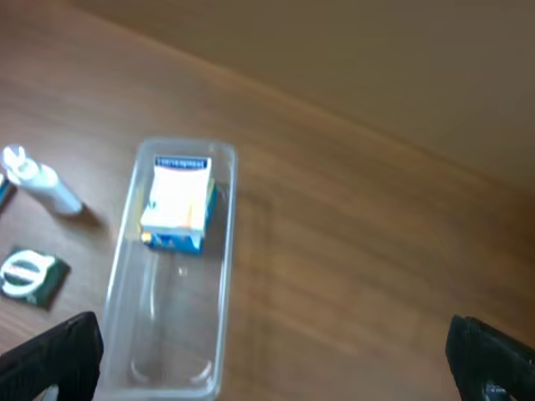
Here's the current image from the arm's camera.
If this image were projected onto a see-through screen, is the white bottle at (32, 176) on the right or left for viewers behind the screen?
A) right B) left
A) right

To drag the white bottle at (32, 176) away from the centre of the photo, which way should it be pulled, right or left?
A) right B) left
B) left

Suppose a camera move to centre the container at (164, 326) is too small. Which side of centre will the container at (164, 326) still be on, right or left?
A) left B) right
A) left

